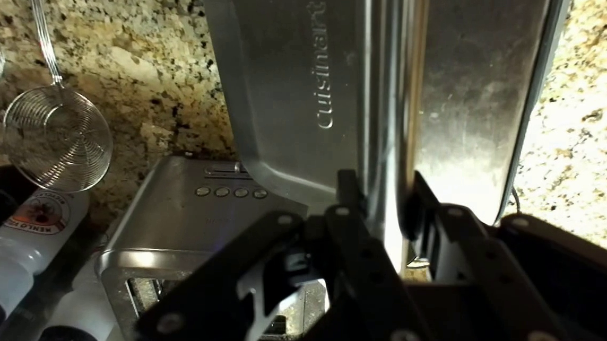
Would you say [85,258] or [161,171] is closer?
[161,171]

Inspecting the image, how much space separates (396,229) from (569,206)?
0.562 meters

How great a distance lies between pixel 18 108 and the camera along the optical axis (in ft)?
1.707

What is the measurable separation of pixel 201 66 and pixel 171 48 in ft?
0.130

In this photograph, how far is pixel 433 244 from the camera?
0.446 feet

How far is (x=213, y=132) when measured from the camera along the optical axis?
1.752 feet

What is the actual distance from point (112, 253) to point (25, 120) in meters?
0.265

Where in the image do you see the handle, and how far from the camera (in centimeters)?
[386, 105], 12.9 centimeters

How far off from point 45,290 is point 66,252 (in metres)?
0.061

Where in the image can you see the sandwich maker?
[281,105]

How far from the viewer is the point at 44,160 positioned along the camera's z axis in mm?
569

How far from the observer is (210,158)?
55.8 centimetres

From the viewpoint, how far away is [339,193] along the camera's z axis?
14.7 cm

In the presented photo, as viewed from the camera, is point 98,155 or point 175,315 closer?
point 175,315

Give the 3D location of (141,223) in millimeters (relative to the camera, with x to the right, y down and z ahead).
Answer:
(-181, 59, 438)

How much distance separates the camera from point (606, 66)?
45.8cm

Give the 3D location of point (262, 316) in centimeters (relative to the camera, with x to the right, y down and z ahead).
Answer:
(-1.1, 4.1, 11.1)

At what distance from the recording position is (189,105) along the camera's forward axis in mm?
512

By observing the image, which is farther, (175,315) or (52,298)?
(52,298)
